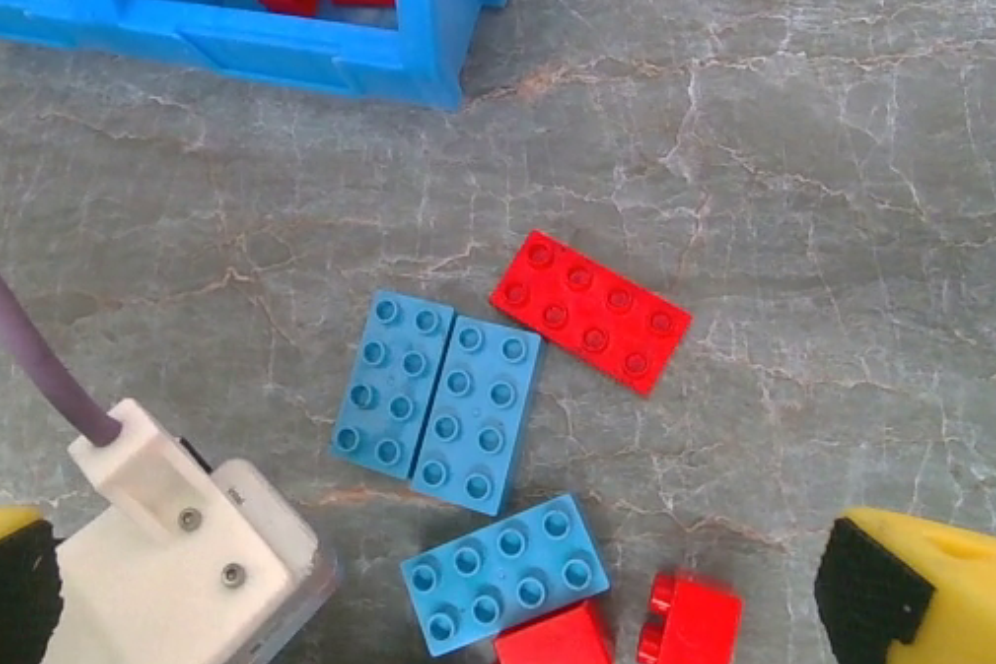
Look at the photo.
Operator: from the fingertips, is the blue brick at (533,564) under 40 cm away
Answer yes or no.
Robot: Yes.
